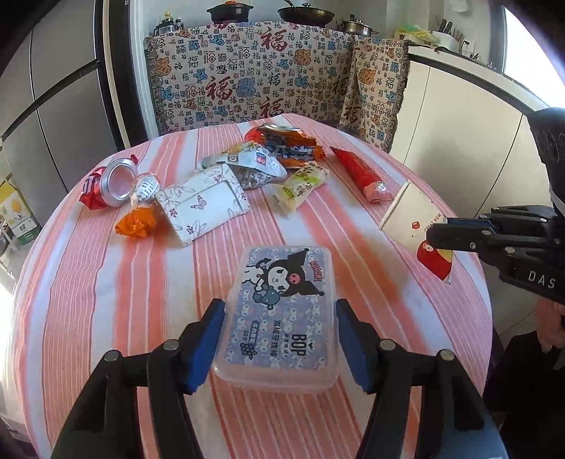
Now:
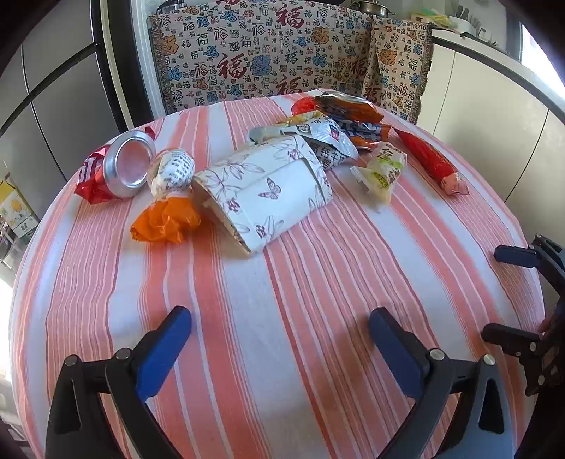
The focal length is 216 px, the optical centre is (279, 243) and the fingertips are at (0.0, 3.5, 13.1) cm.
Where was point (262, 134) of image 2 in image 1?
[210, 162]
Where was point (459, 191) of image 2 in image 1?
[379, 198]
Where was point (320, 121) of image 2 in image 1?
[250, 150]
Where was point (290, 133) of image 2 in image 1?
[220, 162]
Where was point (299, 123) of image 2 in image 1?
[235, 152]
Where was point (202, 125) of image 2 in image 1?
[177, 150]
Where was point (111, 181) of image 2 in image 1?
[105, 195]
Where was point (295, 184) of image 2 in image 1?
[217, 199]
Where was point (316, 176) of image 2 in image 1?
[235, 193]
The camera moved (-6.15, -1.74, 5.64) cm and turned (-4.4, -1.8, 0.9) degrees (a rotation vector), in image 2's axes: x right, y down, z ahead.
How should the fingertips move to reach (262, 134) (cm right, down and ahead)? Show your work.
In image 1: (210, 162)
Lens distortion: too large to triangulate
Estimated depth ~ 17.4 cm
Right of the camera ~ -1.5 cm
Down from the camera ~ -9.7 cm
Offset = (right, down, depth) - fingertips = (-1.5, -9.7, 17.4) - (0.0, 3.5, 13.1) = (-1.5, -13.2, 4.3) cm
Between the fingers? no
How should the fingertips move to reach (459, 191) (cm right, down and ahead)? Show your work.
In image 1: (379, 198)
Lens distortion: too large to triangulate
Estimated depth ~ 15.7 cm
Right of the camera ~ 18.2 cm
Down from the camera ~ -5.3 cm
Offset = (right, down, depth) - fingertips = (18.2, -5.3, 15.7) - (0.0, 3.5, 13.1) = (18.2, -8.8, 2.6) cm
Between the fingers? no
